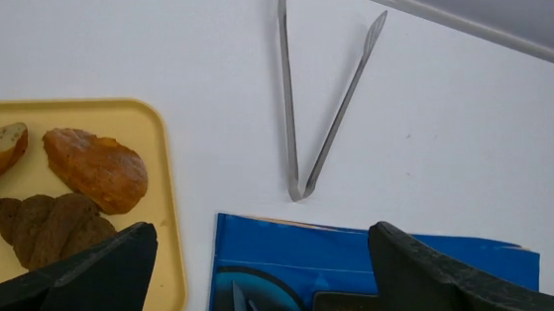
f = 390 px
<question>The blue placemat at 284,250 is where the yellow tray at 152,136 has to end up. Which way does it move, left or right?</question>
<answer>right</answer>
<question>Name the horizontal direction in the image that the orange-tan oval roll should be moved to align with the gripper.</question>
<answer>right</answer>
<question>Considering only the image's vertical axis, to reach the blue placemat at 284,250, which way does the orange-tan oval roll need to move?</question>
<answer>down</answer>
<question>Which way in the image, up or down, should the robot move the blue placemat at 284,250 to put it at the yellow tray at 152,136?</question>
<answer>up</answer>
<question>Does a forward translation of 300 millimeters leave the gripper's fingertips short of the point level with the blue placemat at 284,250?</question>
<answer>no</answer>
